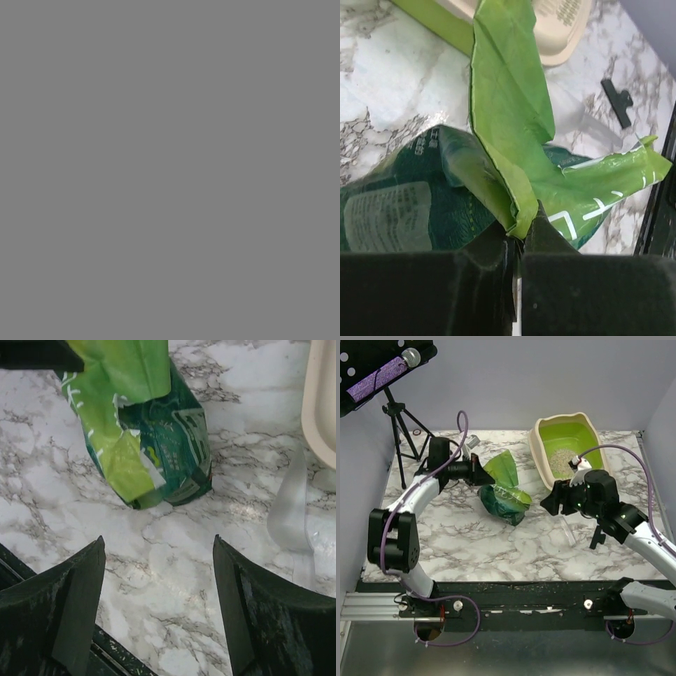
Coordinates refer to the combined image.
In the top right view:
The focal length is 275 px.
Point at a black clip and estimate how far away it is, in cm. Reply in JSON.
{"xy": [618, 101], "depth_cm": 52.3}
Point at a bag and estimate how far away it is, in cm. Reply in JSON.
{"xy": [512, 126], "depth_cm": 13.8}
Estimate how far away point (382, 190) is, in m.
0.164
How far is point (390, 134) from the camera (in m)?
0.281
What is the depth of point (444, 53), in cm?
33.7
